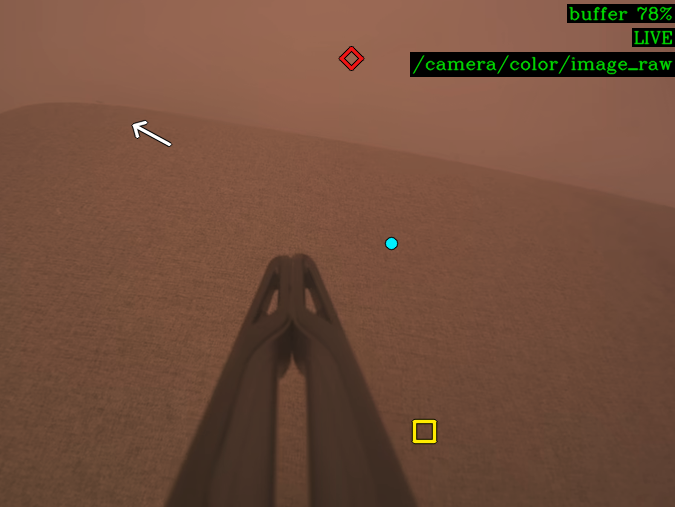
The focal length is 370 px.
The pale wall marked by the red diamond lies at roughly 0.559m from the camera.
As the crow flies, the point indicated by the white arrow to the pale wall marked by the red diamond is 0.345m.
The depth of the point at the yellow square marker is 0.195m.
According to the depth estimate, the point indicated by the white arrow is 0.387m from the camera.
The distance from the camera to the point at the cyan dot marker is 0.295m.
